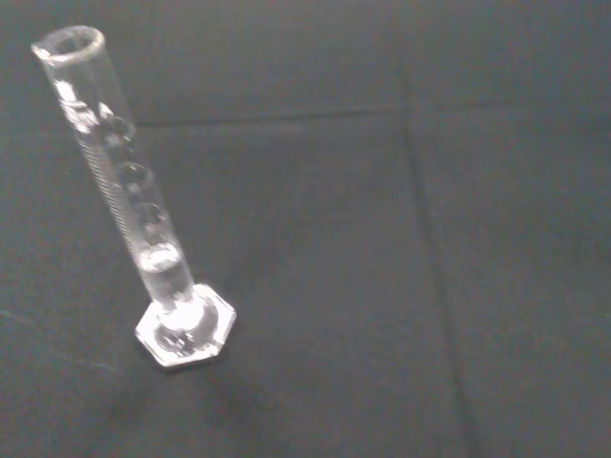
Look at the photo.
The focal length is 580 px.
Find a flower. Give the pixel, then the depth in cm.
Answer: I can't spot any flower.
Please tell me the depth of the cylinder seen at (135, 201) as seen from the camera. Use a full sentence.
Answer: In camera coordinates, the cylinder seen at (135, 201) has a depth of 29.8 cm.
